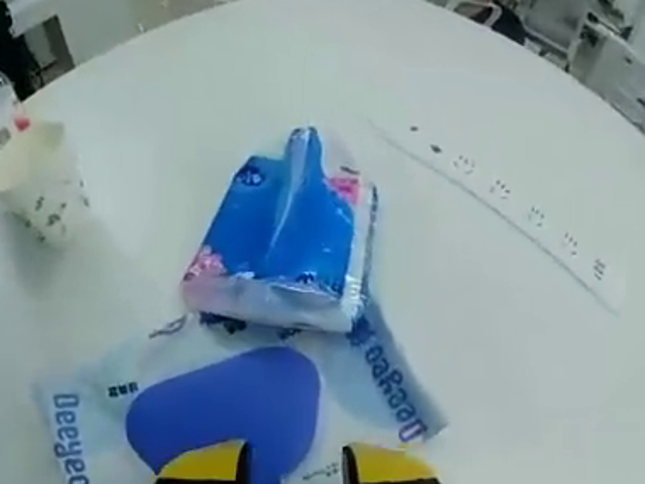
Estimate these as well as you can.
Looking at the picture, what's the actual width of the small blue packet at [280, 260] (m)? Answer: 0.106 m
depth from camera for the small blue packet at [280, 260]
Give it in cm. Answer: 19.2 cm
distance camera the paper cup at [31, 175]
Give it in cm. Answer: 17.3 cm
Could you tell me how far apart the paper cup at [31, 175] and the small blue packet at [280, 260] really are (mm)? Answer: 170 mm
